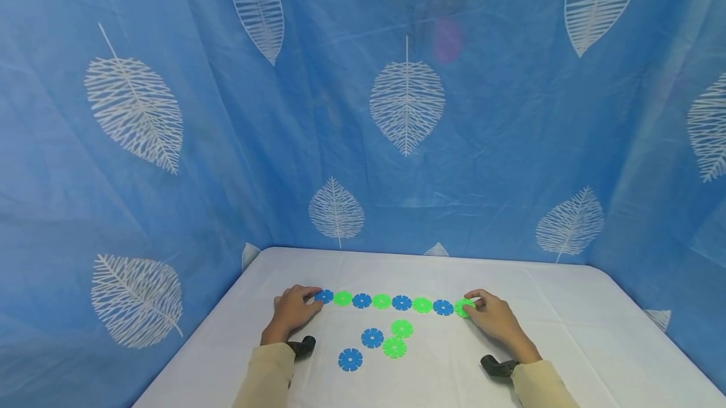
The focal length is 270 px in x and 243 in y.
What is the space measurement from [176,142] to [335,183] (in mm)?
365

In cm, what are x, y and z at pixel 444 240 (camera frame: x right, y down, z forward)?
(23.9, 12.1, 79.4)

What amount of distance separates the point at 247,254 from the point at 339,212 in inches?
12.20

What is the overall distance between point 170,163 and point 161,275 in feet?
0.811

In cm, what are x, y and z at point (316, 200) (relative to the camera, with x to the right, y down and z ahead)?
(-13.4, -1.2, 76.8)

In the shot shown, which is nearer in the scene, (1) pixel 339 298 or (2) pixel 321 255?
(1) pixel 339 298

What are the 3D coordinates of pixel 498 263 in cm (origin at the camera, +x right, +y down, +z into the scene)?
(39.9, 19.6, 79.8)

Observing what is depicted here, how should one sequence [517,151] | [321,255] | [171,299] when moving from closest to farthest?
1. [171,299]
2. [517,151]
3. [321,255]

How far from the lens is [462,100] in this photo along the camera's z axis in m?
0.591

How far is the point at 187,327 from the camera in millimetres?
587

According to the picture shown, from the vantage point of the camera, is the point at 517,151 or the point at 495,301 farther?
the point at 517,151

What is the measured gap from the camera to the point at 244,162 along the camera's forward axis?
2.311 ft

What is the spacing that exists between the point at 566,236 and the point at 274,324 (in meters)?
0.755

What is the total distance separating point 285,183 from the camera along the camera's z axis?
0.746 meters

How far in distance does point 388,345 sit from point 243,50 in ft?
2.497

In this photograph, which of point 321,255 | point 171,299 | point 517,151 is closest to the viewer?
point 171,299

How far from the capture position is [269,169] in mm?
724

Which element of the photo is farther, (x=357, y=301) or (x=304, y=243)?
(x=304, y=243)

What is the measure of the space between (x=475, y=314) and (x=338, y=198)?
0.454 meters

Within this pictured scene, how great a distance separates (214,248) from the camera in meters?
0.671

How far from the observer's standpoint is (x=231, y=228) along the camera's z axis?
0.728 m

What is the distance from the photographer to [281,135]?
0.681 m

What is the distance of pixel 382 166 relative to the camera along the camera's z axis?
2.256ft
